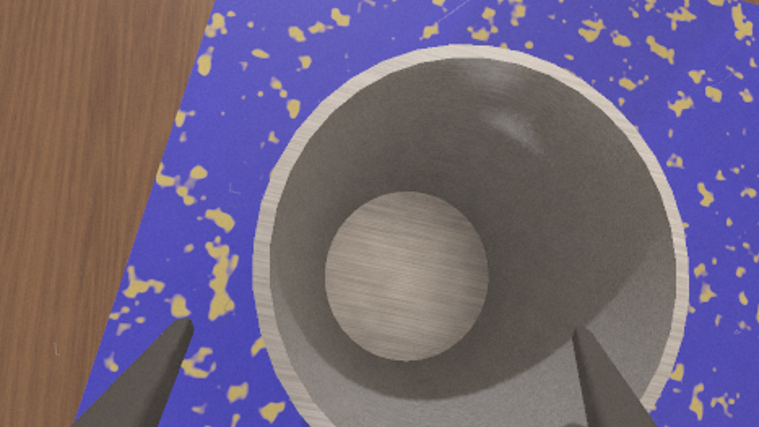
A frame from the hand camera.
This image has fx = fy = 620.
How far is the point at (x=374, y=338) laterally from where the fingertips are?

11 millimetres to the left

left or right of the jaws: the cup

right

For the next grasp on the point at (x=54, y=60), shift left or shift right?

left

